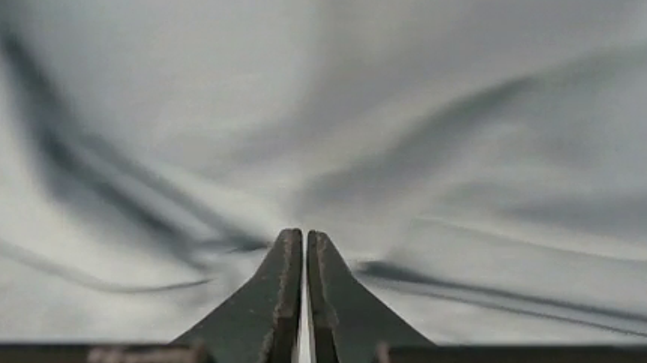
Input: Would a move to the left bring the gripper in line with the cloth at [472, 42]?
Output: No.
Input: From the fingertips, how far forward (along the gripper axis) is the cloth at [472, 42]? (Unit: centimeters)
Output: Around 6 cm forward.
